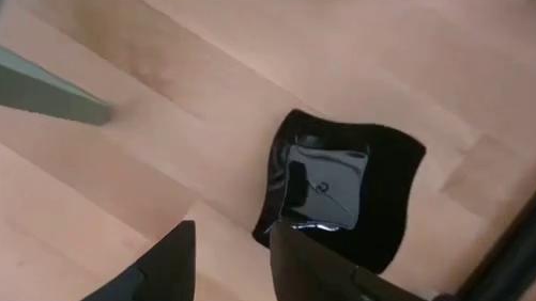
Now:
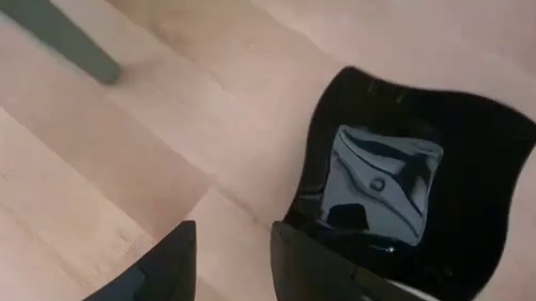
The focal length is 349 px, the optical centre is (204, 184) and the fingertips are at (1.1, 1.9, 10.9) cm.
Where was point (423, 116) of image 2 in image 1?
[351, 139]
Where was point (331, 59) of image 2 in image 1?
[284, 91]
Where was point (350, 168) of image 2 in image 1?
[302, 175]
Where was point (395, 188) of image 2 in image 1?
[335, 188]
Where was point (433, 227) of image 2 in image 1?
[363, 214]
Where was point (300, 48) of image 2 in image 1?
[259, 84]
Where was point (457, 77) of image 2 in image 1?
[377, 106]
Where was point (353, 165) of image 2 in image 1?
[304, 173]
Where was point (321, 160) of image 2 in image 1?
[280, 174]
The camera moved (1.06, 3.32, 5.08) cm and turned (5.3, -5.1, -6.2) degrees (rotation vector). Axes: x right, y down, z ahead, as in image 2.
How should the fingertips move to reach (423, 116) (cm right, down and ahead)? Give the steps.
In image 1: (351, 139)
Lens distortion: small
Corrected for the turn = (351, 139) rotated by (-5.3, 5.1, 6.2) degrees = (391, 189)
Shift in y = 189 − 116 = 73 px
Pixels from centre = 189 − 184 = 5 px
Depth = (focal length × move down − pixels from centre × move ahead) / shift = (349 × 3.32 − 5 × 5.08) / 73 = (1158.68 − 25.4) / 73 = 1133.28 / 73 = 15.5 cm
Right of the camera = (x − centre x) × depth / focal length = (423 − 204) × 15.5 / 349 = 9.7 cm
Down from the camera = (y − centre y) × depth / focal length = (116 − 184) × 15.5 / 349 = -3.0 cm
From the fingertips = (right, down, depth) − fingertips = (9.7, -3.0, 15.5) − (1.1, 1.9, 10.9) = (8.6, -4.9, 4.6) cm
Is that point where the fingertips would close? no
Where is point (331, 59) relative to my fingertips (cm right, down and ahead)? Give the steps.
In image 1: (284, 91)
Lens distortion: small
Corrected for the turn = (284, 91) rotated by (-5.3, 5.1, 6.2) degrees = (324, 134)
Shift in y = 134 − 59 = 75 px
Pixels from centre = 134 − 184 = -50 px
Depth = (focal length × move down − pixels from centre × move ahead) / shift = (349 × 3.32 − (-50) × 5.08) / 75 = (1158.68 − (-254)) / 75 = 1412.68 / 75 = 18.8 cm
Right of the camera = (x − centre x) × depth / focal length = (331 − 204) × 18.8 / 349 = 6.8 cm
Down from the camera = (y − centre y) × depth / focal length = (59 − 184) × 18.8 / 349 = -6.7 cm
From the fingertips = (right, down, depth) − fingertips = (6.8, -6.7, 18.8) − (1.1, 1.9, 10.9) = (5.7, -8.6, 7.9) cm
Is that point where the fingertips would close? no
